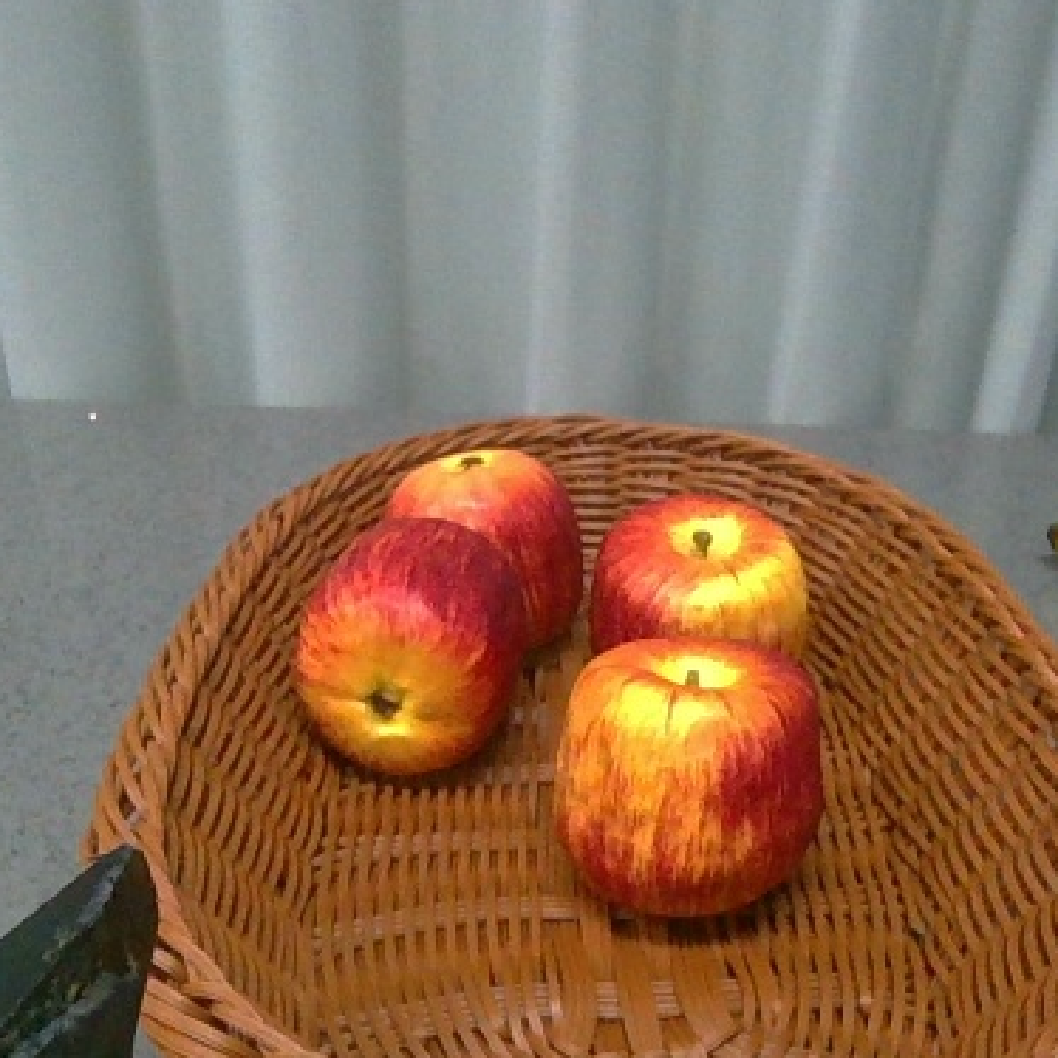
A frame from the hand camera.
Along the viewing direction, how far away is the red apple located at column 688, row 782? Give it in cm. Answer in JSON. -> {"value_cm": 25.6}
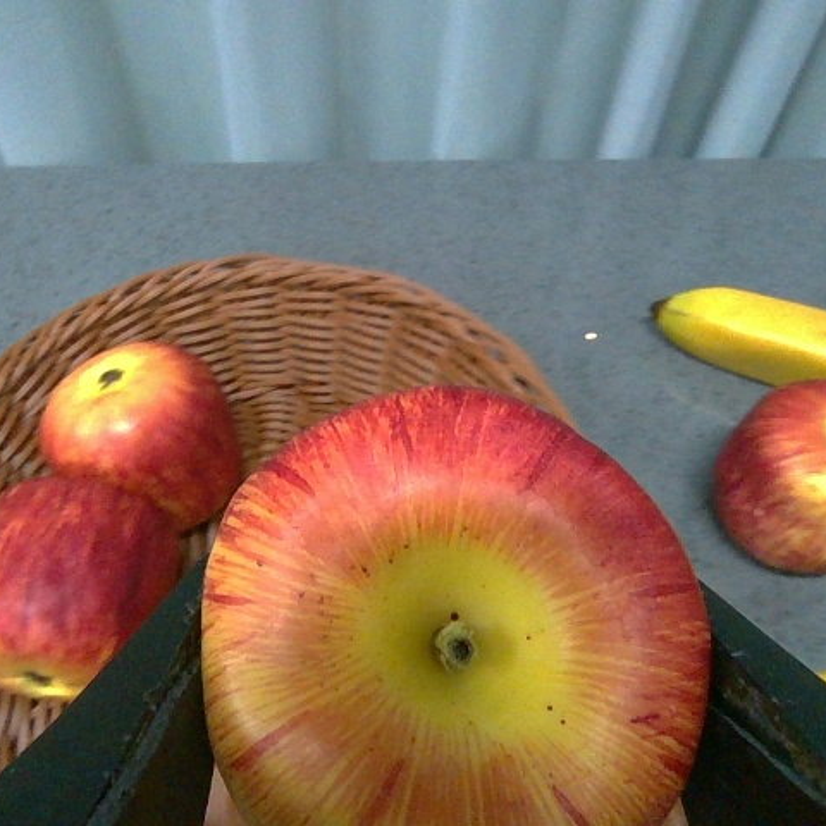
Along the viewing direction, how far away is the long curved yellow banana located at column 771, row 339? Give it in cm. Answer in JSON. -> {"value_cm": 32.8}
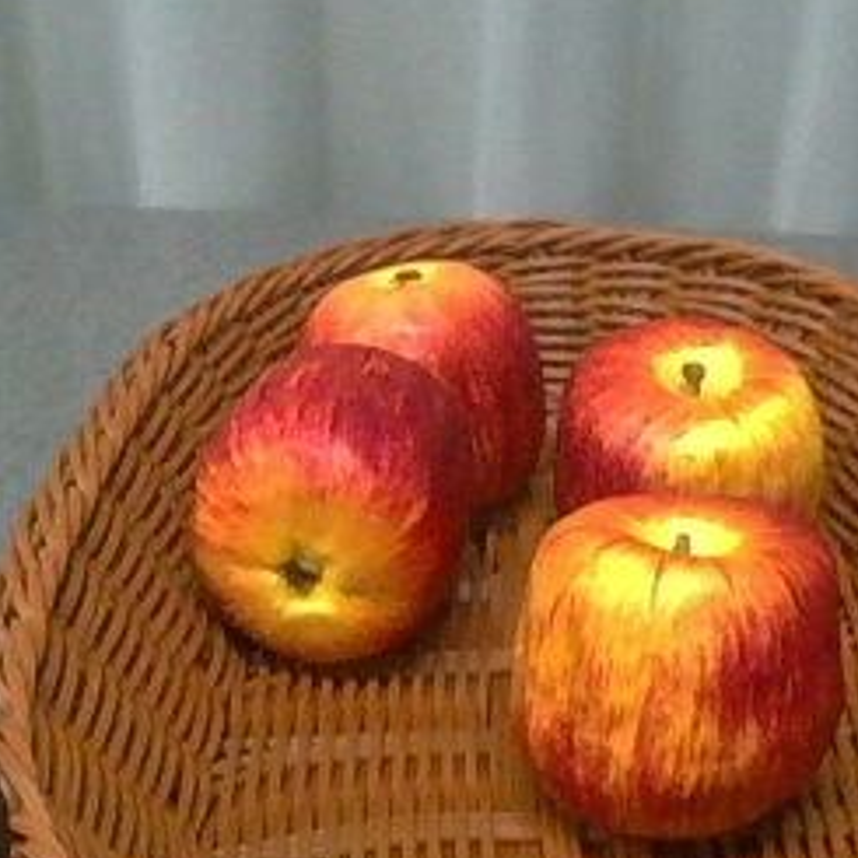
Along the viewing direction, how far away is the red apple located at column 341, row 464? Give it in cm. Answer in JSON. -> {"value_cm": 30.9}
